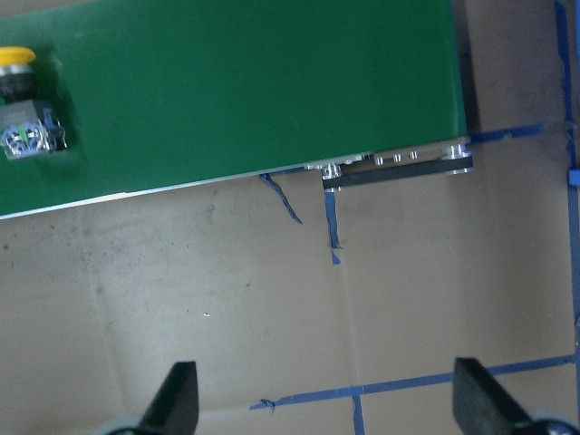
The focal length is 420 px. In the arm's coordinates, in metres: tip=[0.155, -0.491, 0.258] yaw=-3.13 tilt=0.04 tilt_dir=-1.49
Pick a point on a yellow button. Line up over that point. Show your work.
Yellow button: at (11, 54)
Going straight down, the gripper lands at: (305, 255)
Offset right in the picture ≈ -0.222 m
Offset up in the picture ≈ 0.173 m
Picture right, in the arm's axes = (cos(yaw), sin(yaw)) = (cos(-3.13), sin(-3.13)) = (-1.000, -0.012)
Picture up, in the arm's axes = (-sin(yaw), cos(yaw)) = (0.012, -1.000)
Move = offset right · picture right + offset up · picture up = -0.222 · (-1.000, -0.012) + 0.173 · (0.012, -1.000) = (0.224, -0.170) m
Goal = tip + move = (0.155, -0.491) + (0.224, -0.170) = (0.379, -0.661) m
Distance to move = √(0.224² + (-0.170)²) = 0.281 m
Already lined up (within 0.02 m)? 0.281 ≥ 0.02, so no
